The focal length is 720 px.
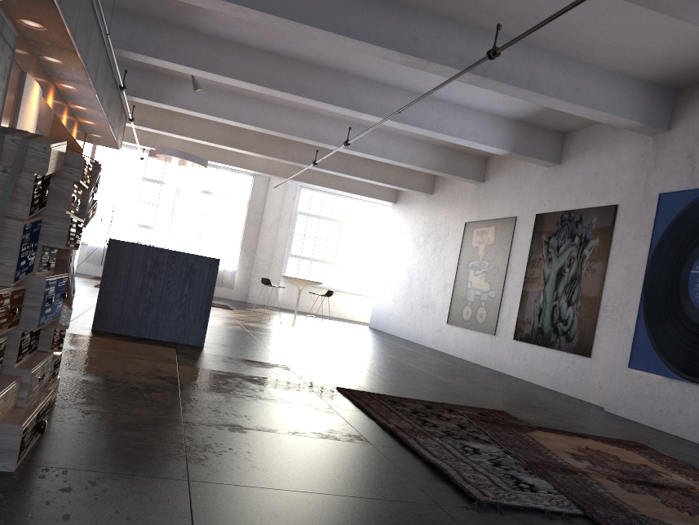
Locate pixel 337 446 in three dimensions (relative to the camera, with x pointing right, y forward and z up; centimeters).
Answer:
(-7, 406, -104)

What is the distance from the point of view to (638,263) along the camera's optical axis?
8.63 metres

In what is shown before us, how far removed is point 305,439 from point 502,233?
375 inches

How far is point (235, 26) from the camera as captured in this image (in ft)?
31.3

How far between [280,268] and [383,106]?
1168 cm

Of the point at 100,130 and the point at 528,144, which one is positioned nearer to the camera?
the point at 528,144

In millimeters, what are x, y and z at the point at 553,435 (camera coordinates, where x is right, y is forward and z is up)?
(1643, 5697, -1392)

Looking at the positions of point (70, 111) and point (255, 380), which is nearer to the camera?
point (255, 380)

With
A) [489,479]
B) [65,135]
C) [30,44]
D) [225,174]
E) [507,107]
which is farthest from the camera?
[225,174]

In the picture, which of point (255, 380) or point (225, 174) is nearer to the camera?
point (255, 380)

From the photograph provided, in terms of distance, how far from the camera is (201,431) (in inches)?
151

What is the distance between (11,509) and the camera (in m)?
2.32

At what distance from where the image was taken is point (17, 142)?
2.76 m

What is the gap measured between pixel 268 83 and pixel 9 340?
784 cm

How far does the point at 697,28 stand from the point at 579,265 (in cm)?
412

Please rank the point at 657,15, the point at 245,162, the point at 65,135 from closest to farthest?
the point at 657,15 → the point at 65,135 → the point at 245,162

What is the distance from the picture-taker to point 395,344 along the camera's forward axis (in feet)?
47.2

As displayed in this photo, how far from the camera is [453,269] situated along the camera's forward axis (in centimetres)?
1488

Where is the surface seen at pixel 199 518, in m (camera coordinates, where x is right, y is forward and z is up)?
(-0.52, 2.52, -0.89)

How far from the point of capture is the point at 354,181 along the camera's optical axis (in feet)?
64.1

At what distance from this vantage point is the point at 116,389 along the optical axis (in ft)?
15.1

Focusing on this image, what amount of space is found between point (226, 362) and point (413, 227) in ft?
38.0

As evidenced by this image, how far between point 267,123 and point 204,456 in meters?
10.5
